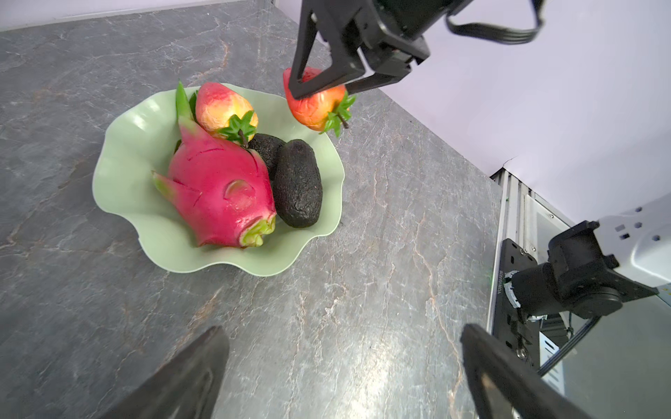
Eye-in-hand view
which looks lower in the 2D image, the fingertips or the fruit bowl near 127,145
The fingertips are lower in the 2D image.

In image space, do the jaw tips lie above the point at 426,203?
No.

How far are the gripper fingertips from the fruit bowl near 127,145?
It's 25.0 cm.

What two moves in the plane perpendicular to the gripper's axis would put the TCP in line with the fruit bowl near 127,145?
It's 19.1 cm left and 3.8 cm up in the gripper's frame.

